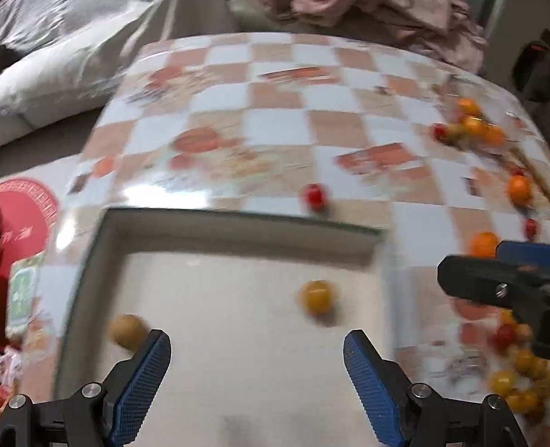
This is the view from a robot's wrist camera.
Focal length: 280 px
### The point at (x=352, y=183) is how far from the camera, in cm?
24.8 cm.

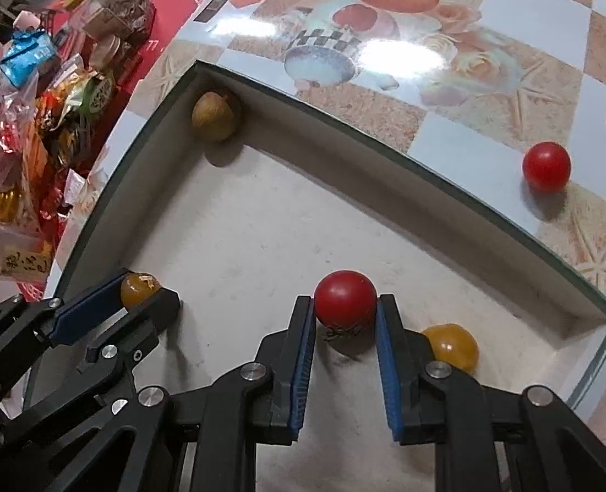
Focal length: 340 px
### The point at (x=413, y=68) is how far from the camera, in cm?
14.1 cm.

